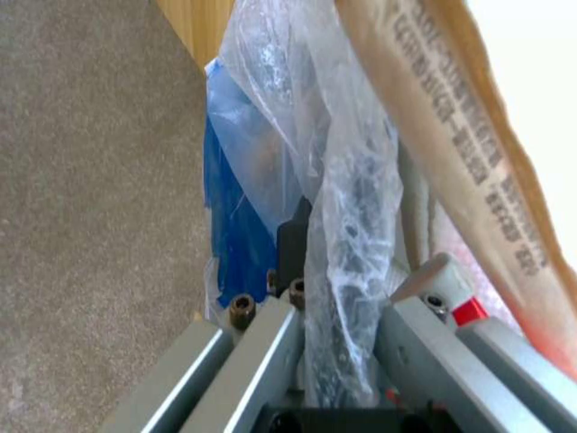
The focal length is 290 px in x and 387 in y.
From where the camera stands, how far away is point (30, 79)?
1.515ft

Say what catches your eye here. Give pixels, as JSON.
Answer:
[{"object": "tan paper strip", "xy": [475, 138]}, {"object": "crinkled plastic bag", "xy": [336, 156]}]

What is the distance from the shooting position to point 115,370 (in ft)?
1.28

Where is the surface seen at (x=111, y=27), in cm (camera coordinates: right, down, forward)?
(-31.3, -25.5, 51.6)

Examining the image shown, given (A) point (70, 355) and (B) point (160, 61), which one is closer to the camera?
(A) point (70, 355)

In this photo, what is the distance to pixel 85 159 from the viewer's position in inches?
17.71

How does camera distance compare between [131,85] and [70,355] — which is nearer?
[70,355]

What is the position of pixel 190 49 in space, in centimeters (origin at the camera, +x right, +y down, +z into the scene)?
(-17.5, -22.9, 52.7)

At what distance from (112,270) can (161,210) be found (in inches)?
3.72

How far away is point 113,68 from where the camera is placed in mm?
497

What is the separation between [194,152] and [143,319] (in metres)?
0.21

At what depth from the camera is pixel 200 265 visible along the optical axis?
45.1 cm

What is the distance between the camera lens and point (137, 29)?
52.7 centimetres

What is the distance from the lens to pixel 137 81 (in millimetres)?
501

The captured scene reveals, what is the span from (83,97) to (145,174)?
14.3cm

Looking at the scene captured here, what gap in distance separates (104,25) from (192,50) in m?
0.16

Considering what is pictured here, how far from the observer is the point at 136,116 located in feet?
1.59
